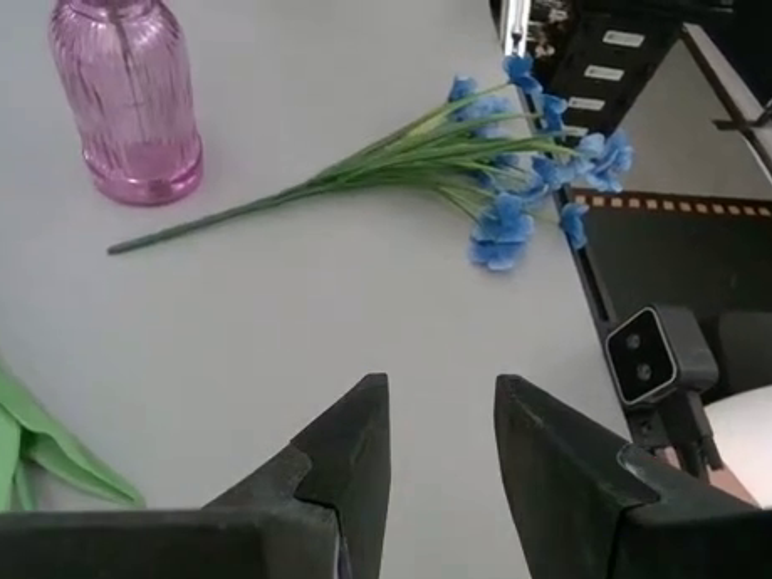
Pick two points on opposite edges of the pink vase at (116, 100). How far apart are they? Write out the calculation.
Physical size ≈ 5.8 cm
Edges: (72, 108), (191, 89)
Apparent size = √((191 − 72)² + (108 − 89)²) = 121 px
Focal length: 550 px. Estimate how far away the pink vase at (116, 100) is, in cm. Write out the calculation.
Distance from the camera = focal length × physical size / apparent size = 550 × 5.8 / 121 = 26.4 cm
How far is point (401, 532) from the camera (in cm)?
25.0
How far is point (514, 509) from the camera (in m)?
0.094
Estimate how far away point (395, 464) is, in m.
0.266
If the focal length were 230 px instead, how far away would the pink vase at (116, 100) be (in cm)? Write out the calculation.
Distance from the camera = focal length × physical size / apparent size = 230 × 5.8 / 121 = 11.0 cm
